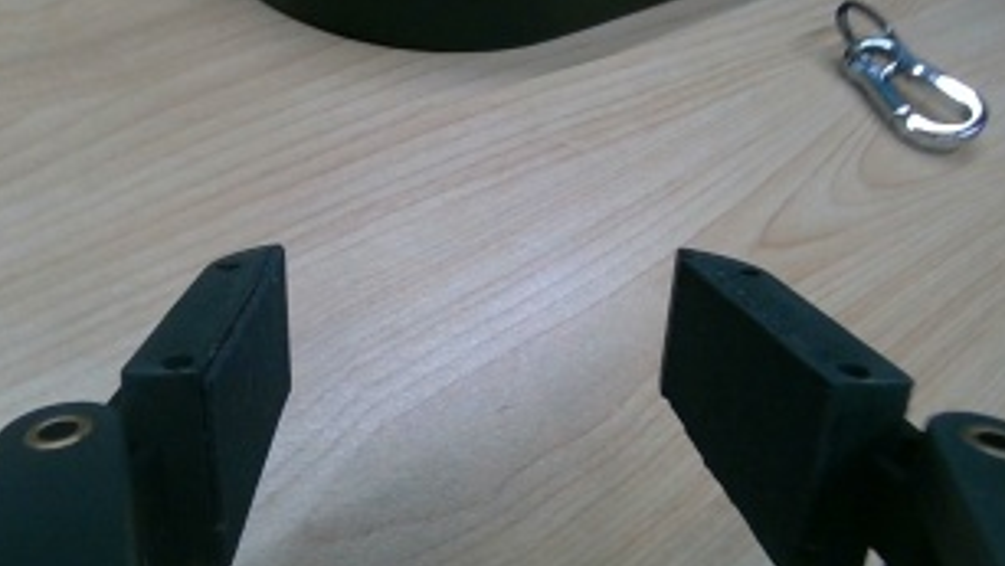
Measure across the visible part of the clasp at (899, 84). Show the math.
Real size ≈ 4.8 cm
Edge pixels: (843, 39), (968, 139)
Size in the image = √((968 − 843)² + (139 − 39)²) = 160 px
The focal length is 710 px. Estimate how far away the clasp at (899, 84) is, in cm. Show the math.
Depth = focal length × real size / size in the image = 710 × 4.8 / 160 = 21.3 cm
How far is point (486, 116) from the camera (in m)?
0.20
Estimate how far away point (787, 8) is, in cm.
25.3
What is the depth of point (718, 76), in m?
0.22
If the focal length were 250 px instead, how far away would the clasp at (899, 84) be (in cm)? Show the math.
Depth = focal length × real size / size in the image = 250 × 4.8 / 160 = 7.5 cm
